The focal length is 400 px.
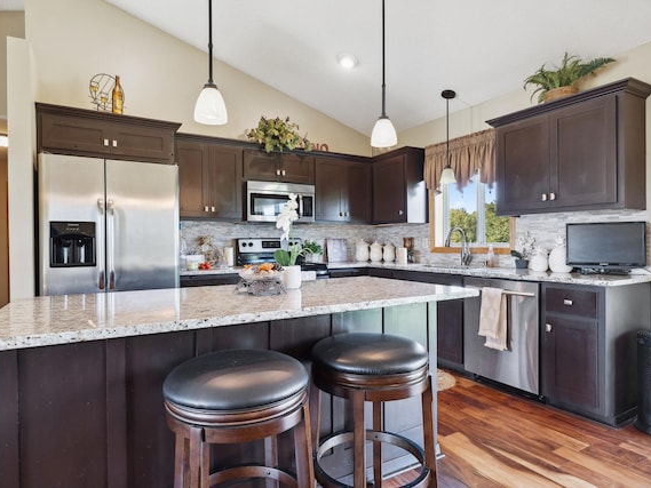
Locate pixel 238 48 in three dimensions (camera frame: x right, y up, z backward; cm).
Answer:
(-88, 197, -398)

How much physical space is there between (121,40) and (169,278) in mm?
2380

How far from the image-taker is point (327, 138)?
4.91 metres

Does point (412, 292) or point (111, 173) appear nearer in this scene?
point (412, 292)

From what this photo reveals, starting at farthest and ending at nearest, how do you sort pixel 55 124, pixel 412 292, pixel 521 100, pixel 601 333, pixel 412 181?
1. pixel 412 181
2. pixel 521 100
3. pixel 55 124
4. pixel 601 333
5. pixel 412 292

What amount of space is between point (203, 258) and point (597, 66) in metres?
3.67

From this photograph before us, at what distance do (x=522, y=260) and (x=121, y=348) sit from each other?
3.17 m

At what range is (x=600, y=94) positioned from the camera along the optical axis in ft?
8.94

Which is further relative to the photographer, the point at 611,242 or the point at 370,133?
the point at 370,133

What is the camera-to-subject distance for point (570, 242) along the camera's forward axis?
10.2 feet

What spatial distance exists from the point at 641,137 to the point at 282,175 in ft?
9.97

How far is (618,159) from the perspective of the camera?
2655 mm

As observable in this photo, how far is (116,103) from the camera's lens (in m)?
3.32

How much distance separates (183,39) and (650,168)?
420 centimetres

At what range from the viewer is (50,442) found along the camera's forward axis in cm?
124

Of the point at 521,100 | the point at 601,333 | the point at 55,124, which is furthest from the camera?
the point at 521,100

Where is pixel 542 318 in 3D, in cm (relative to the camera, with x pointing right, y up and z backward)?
(152, -52, -283)

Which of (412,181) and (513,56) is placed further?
(412,181)

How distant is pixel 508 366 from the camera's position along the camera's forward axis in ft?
9.95

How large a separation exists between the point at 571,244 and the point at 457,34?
1.85 m

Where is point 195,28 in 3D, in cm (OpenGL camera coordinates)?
(-127, 209, -382)

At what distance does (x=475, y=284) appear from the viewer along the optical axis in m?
3.25

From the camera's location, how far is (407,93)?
4.06m
